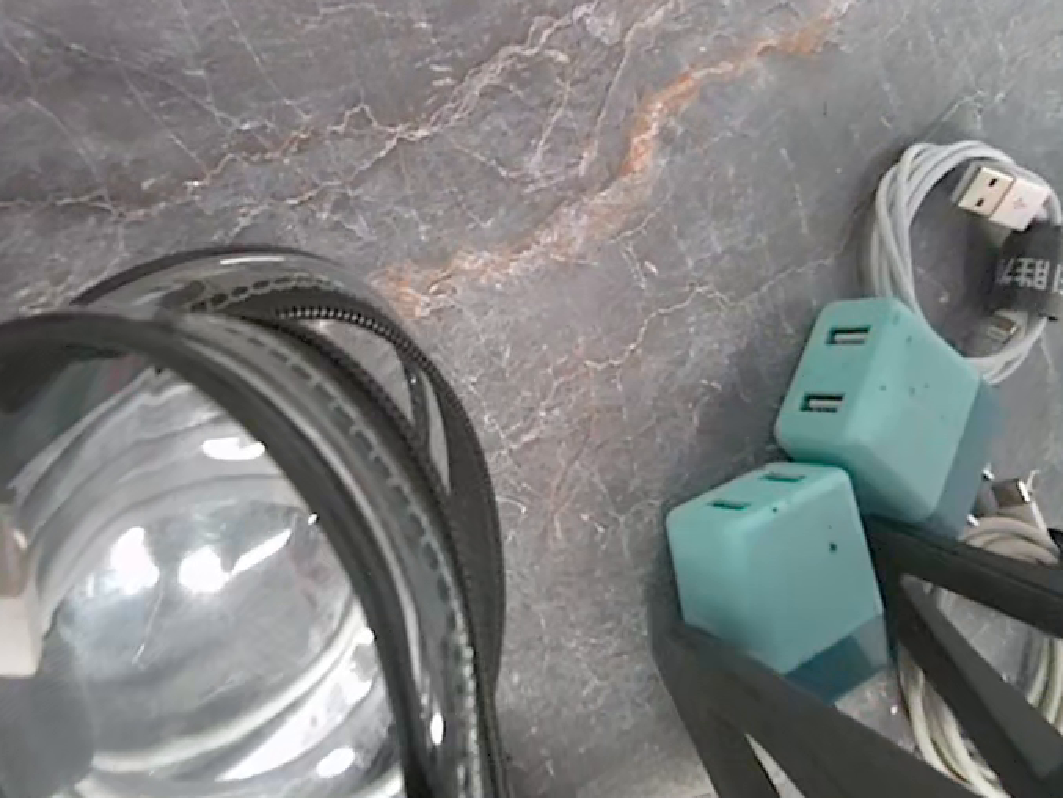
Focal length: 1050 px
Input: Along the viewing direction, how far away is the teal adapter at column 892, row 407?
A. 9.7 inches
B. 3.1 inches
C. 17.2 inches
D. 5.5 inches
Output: A
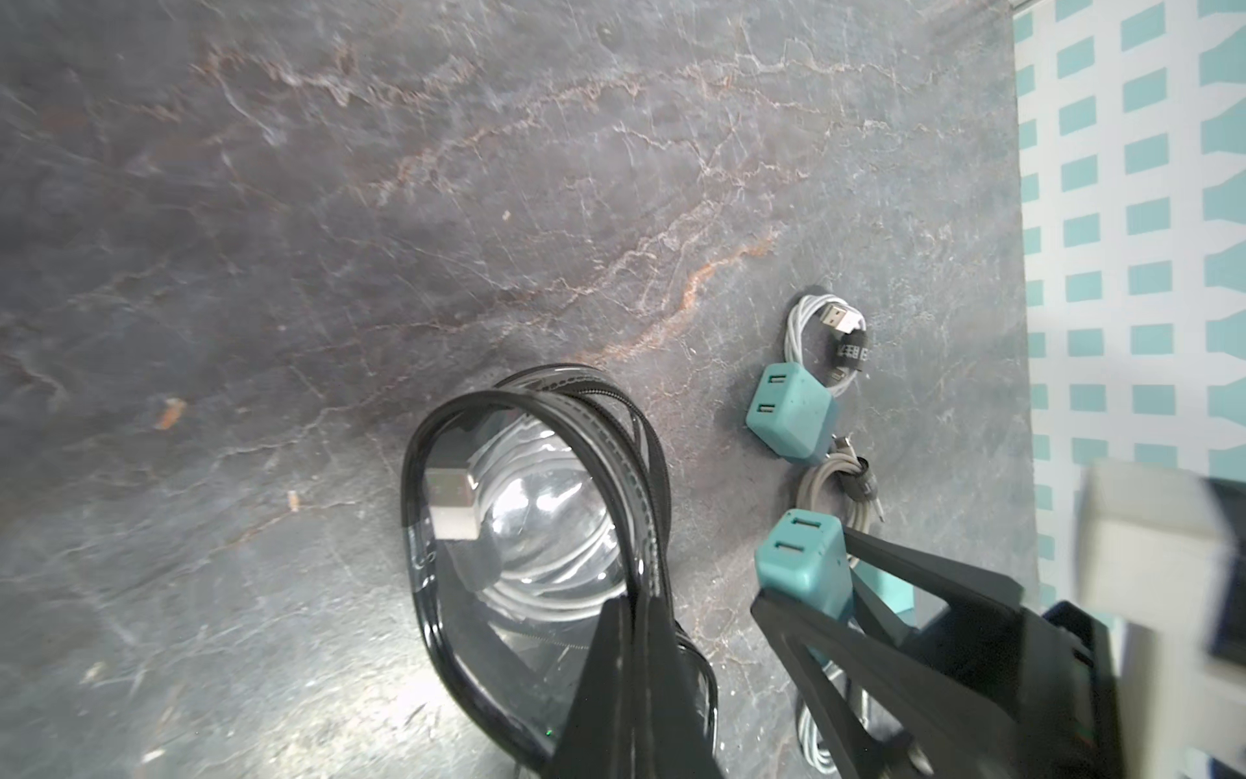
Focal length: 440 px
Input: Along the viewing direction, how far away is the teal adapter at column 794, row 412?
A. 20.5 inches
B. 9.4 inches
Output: B
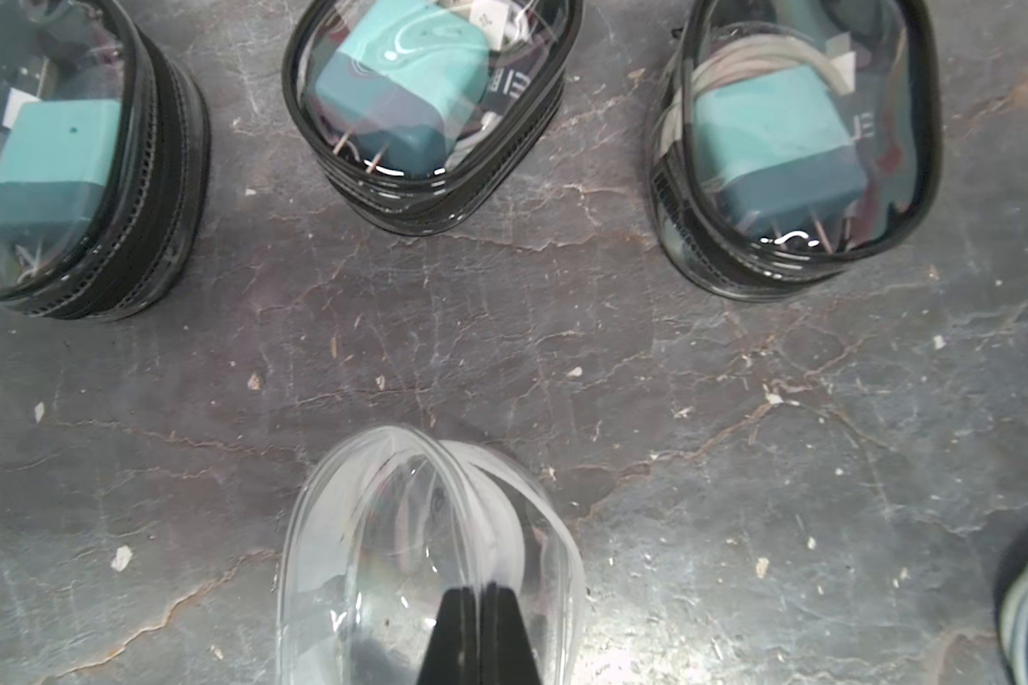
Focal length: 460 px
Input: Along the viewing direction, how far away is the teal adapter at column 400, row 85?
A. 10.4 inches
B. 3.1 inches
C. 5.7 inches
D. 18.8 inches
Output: C
